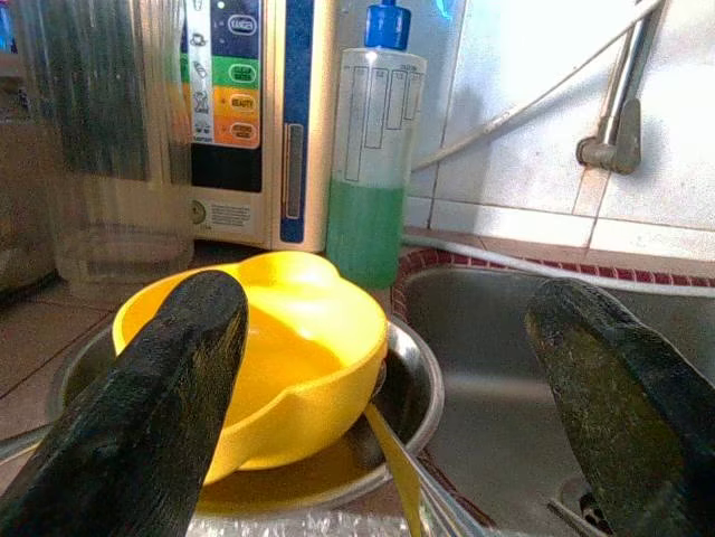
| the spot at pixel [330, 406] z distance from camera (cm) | 15.5 |
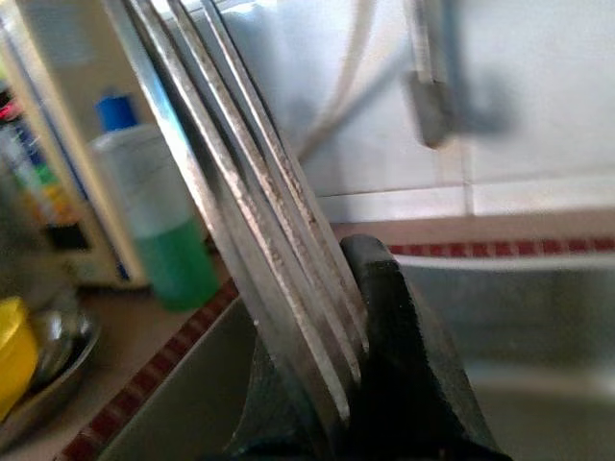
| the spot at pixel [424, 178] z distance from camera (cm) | 41.7 |
